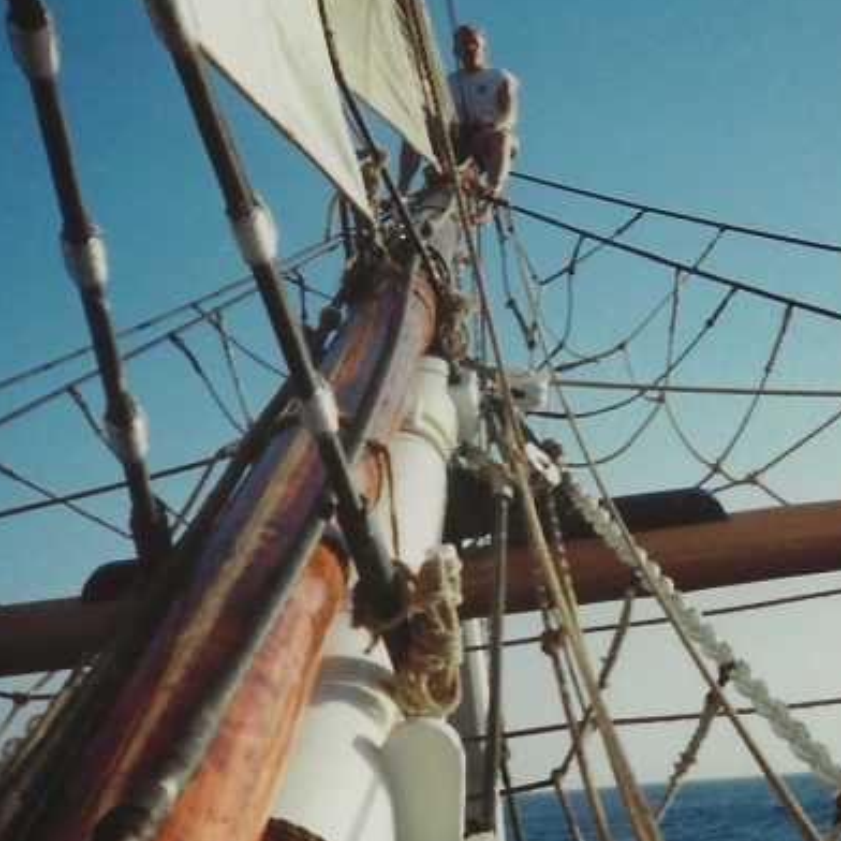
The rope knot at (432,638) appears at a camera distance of 2.3m.
